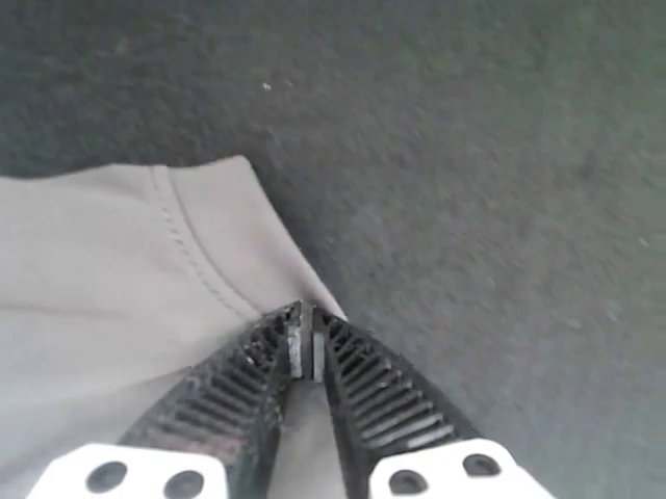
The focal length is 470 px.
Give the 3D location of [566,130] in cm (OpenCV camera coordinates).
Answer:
(7.6, -3.6, 15.2)

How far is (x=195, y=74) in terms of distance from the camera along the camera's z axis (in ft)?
0.470

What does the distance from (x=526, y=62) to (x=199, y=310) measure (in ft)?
0.410

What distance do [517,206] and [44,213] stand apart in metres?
0.143

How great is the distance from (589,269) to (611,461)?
0.235 feet

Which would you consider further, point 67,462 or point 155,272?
point 155,272

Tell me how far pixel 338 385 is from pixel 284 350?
2.1 cm

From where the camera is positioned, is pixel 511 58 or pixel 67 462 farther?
pixel 511 58

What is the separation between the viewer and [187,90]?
5.66 inches

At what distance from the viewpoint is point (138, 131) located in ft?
0.474

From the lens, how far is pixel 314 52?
0.145m

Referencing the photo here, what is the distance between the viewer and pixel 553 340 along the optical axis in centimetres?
16.1

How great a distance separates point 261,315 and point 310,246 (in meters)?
0.028

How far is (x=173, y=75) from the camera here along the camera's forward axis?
143 millimetres

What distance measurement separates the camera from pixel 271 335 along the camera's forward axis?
0.118m

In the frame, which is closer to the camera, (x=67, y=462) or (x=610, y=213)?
(x=67, y=462)

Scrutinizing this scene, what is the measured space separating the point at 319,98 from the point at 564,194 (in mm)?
85

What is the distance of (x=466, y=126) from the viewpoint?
0.493ft

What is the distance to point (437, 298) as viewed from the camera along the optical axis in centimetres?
15.7

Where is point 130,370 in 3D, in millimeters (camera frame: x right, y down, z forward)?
(-56, 36, 134)

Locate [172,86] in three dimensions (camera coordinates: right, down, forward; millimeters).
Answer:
(-47, -47, 143)
